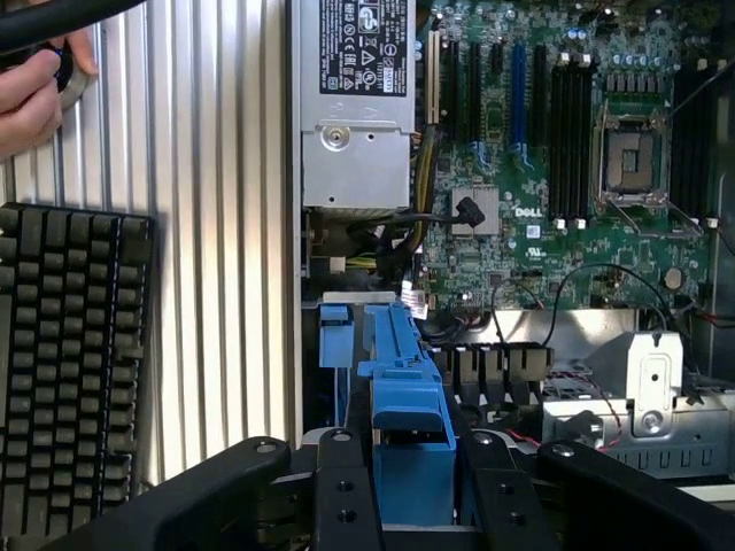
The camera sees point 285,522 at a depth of 3.9 in.
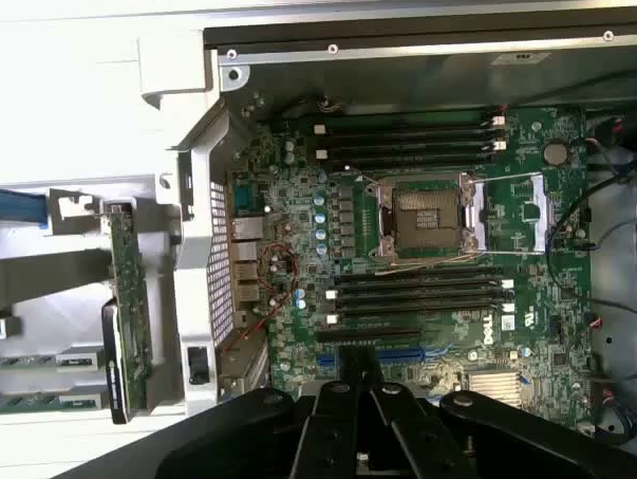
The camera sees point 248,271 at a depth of 13.6 in.
